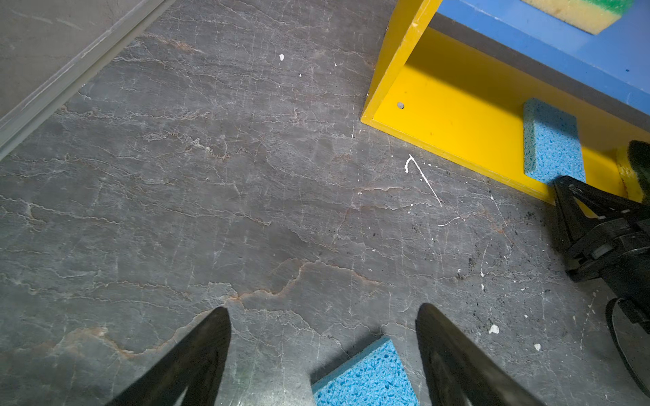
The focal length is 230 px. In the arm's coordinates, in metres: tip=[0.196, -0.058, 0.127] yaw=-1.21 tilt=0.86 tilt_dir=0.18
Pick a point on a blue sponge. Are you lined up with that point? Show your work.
Blue sponge: at (551, 142)
Where the gripper would land, going straight down: (294, 304)
Error right in the image ≈ 0.330 m
Error up in the image ≈ 0.179 m
Image right, in the arm's axes = (cos(yaw), sin(yaw)) = (cos(-1.21), sin(-1.21)) = (0.353, -0.936)
Image up, in the arm's axes = (-sin(yaw), cos(yaw)) = (0.936, 0.353)
Move = error right × image right + error up × image up = 0.330 × (0.353, -0.936) + 0.179 × (0.936, 0.353) = (0.284, -0.246) m
New position = tip + move = (0.196, -0.058) + (0.284, -0.246) = (0.480, -0.304) m
Length of the move = √(0.284² + (-0.246)²) = 0.376 m
Lined up (within 0.02 m)? 0.376 ≥ 0.02, so no
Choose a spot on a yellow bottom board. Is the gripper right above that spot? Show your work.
Yellow bottom board: at (463, 95)
Where the gripper would land, going straight down: (294, 304)
Error right in the image ≈ 0.222 m
Error up in the image ≈ 0.245 m
Image right, in the arm's axes = (cos(yaw), sin(yaw)) = (cos(-1.21), sin(-1.21)) = (0.353, -0.936)
Image up, in the arm's axes = (-sin(yaw), cos(yaw)) = (0.936, 0.353)
Move = error right × image right + error up × image up = 0.222 × (0.353, -0.936) + 0.245 × (0.936, 0.353) = (0.308, -0.121) m
New position = tip + move = (0.196, -0.058) + (0.308, -0.121) = (0.504, -0.179) m
Length of the move = √(0.308² + (-0.121)²) = 0.331 m
Lined up (within 0.02 m)? 0.331 ≥ 0.02, so no
